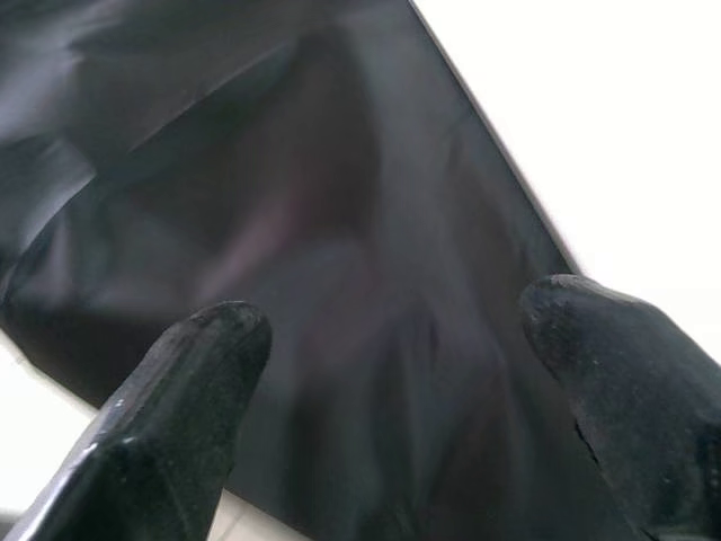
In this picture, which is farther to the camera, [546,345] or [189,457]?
[546,345]

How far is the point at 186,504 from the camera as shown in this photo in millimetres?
66

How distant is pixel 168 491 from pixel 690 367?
74 millimetres

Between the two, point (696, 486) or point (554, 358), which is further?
point (554, 358)

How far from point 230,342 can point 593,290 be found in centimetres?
6.7

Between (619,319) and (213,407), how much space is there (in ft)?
0.222

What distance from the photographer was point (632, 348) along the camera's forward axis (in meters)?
0.069

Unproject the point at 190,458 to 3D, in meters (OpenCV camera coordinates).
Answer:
(-0.025, 0.028, 0.067)

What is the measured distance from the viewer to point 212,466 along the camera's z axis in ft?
0.241

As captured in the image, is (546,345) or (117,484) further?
(546,345)

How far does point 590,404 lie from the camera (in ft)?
0.252

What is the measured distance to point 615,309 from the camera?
0.250ft

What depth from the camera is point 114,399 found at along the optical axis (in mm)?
68

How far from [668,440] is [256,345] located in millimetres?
71

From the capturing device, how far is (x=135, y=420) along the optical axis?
60 mm

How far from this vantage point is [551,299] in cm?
9.1

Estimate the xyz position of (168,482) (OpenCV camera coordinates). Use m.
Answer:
(-0.026, 0.030, 0.062)

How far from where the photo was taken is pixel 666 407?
0.204ft

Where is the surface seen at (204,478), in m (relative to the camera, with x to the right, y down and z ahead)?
(-0.024, 0.033, 0.071)

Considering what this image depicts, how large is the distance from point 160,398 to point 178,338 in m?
0.015

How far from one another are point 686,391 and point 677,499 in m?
0.015
